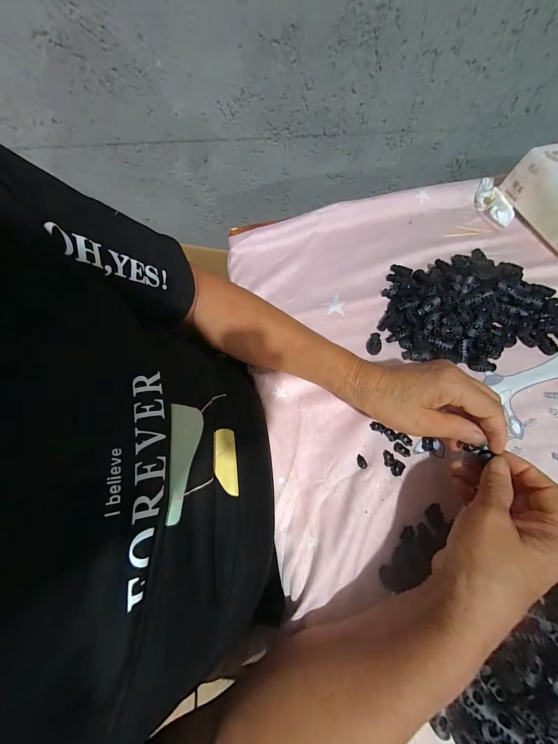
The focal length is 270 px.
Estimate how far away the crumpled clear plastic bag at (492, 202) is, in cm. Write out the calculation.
Endpoints: (479, 183), (507, 226)
Actual size ≈ 8.3 cm
Size in the image = √((507 − 479)² + (226 − 183)²) = 51 px
Depth = focal length × actual size / size in the image = 270 × 8.3 / 51 = 43.9 cm
